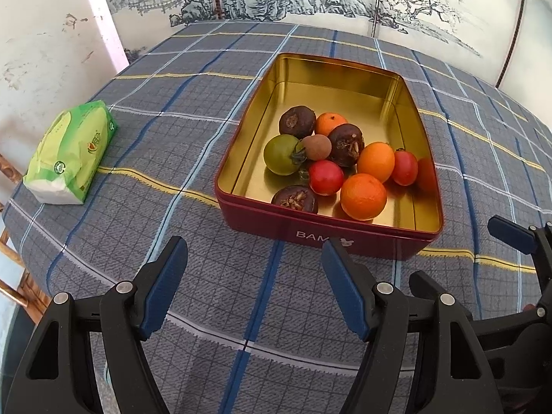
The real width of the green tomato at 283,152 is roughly 3.5 centimeters.
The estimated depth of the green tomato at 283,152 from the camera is 20.1 centimeters.
